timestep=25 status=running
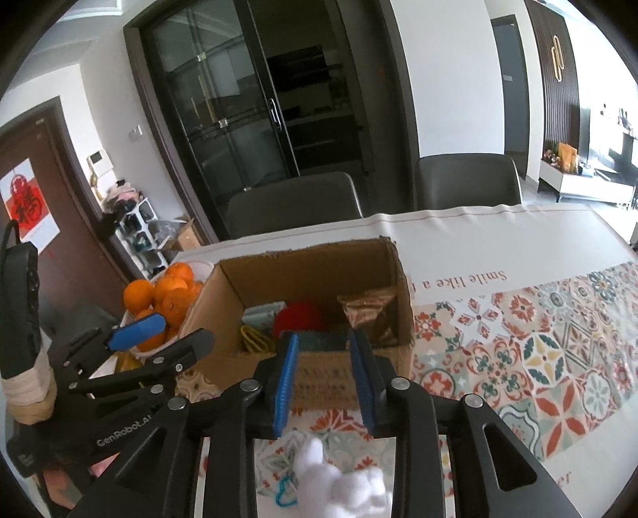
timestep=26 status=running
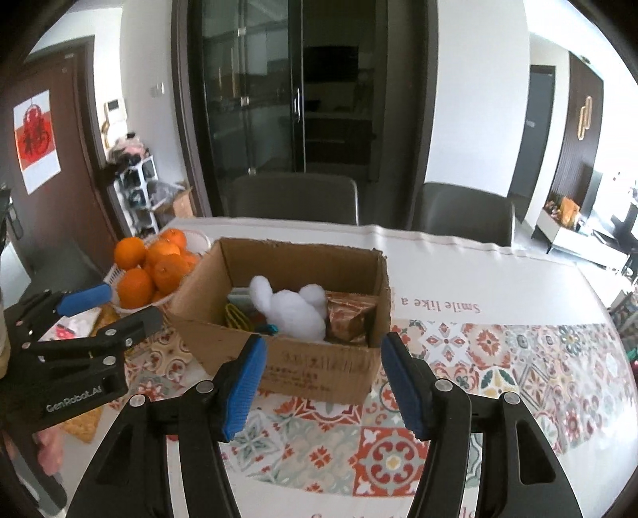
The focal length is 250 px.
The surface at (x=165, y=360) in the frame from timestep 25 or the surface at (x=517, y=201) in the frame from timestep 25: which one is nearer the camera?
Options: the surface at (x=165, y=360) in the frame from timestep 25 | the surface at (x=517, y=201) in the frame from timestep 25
the surface at (x=165, y=360) in the frame from timestep 25
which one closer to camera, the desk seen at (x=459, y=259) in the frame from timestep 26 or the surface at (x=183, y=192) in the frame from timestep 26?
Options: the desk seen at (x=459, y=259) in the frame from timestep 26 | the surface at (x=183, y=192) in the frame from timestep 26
the desk seen at (x=459, y=259) in the frame from timestep 26
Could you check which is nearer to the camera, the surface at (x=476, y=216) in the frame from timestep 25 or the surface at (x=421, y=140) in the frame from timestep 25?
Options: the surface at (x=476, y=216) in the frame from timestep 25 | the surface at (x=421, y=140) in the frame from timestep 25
the surface at (x=476, y=216) in the frame from timestep 25
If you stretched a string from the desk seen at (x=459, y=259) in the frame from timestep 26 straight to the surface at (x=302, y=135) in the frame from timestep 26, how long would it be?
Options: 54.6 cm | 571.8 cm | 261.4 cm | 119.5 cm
119.5 cm
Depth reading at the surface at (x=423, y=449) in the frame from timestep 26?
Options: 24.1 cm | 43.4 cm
24.1 cm
